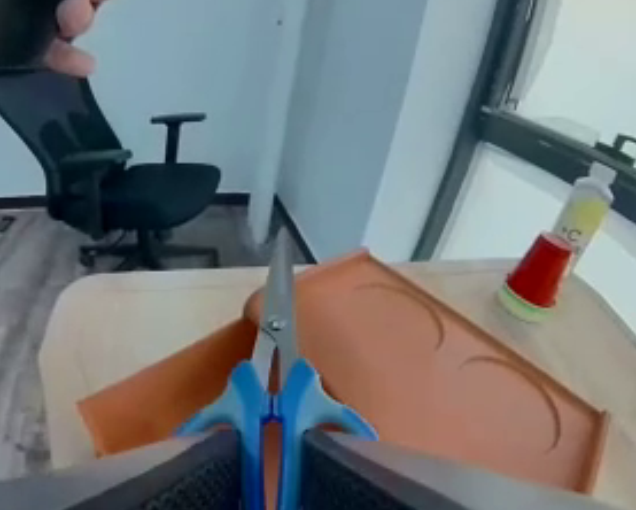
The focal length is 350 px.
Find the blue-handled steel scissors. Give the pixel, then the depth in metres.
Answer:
(269, 334), 0.129 metres

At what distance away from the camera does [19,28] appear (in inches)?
3.60

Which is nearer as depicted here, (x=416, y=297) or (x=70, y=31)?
(x=70, y=31)

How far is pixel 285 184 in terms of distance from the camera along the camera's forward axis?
1.991 metres

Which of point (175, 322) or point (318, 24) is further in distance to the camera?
point (318, 24)

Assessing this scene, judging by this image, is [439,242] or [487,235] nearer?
[487,235]

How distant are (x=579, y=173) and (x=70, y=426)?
1085 mm

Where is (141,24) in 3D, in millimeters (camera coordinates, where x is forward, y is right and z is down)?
(1355, -816, -1111)

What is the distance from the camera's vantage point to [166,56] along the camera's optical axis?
1.483 m

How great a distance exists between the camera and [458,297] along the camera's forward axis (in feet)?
1.428

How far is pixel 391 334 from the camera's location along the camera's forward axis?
0.254 meters

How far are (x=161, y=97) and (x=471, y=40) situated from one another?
1.426 m

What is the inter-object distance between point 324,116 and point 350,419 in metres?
1.509

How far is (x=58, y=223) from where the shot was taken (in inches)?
61.44

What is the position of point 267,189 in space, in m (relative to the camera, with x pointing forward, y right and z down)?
(1.662, -0.243, -0.320)

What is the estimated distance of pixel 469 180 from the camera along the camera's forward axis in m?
1.167

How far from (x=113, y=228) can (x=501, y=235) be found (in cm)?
127.1

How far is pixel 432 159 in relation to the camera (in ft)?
3.674
